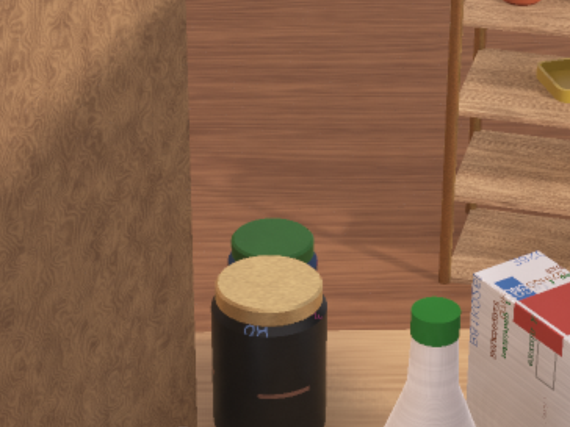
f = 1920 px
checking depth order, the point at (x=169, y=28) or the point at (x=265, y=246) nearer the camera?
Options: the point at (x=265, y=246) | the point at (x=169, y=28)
the point at (x=169, y=28)
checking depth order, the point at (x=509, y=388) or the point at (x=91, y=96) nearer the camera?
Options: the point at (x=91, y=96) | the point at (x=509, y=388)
the point at (x=91, y=96)
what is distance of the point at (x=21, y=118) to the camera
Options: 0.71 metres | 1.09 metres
1.09 metres
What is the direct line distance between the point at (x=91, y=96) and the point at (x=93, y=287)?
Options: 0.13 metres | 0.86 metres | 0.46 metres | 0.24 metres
0.13 metres
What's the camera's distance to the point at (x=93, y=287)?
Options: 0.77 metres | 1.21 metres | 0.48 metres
1.21 metres
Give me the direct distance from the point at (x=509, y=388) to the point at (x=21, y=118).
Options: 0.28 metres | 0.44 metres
0.44 metres
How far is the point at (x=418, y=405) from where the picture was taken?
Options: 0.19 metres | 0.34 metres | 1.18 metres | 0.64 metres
1.18 metres
